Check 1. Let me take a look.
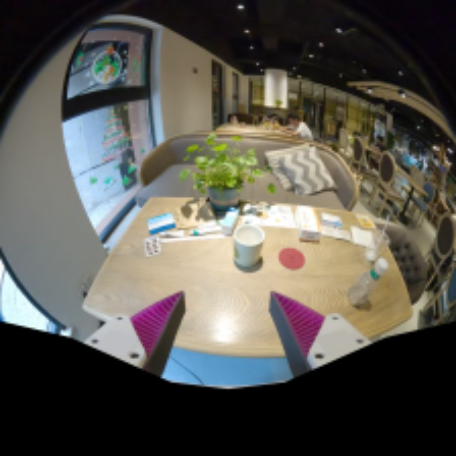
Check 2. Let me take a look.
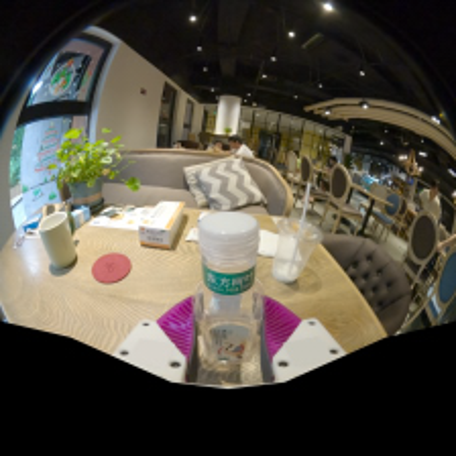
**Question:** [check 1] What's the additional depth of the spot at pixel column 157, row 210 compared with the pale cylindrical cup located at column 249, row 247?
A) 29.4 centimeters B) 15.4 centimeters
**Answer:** A)

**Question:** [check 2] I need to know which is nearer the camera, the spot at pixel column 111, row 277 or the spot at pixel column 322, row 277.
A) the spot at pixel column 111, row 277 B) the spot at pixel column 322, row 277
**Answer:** A)

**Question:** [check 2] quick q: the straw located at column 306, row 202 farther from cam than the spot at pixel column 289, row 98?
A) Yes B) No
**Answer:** B)

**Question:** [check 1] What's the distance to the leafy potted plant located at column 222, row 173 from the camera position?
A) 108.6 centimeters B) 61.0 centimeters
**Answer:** B)

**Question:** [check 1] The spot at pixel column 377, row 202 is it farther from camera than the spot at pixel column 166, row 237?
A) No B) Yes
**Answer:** B)

